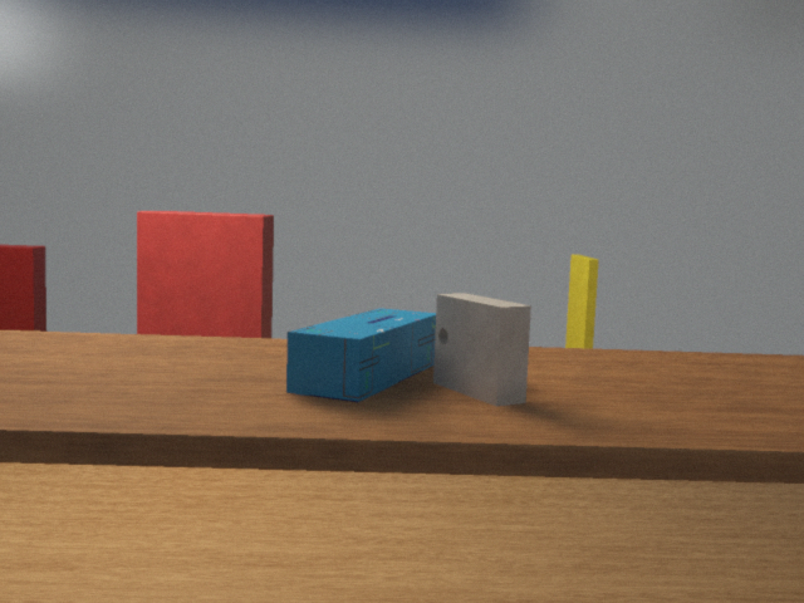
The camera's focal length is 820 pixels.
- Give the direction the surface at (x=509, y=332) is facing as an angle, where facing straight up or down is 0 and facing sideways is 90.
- 90°.
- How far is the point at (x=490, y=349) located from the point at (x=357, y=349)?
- 143 mm.
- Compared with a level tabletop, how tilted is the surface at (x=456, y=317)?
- 90°.
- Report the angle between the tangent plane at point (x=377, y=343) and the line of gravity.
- 0°.
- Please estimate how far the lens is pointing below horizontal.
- 7°.
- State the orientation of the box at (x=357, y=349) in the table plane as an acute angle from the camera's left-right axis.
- 68°.
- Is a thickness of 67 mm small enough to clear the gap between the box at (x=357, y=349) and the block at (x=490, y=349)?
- No.
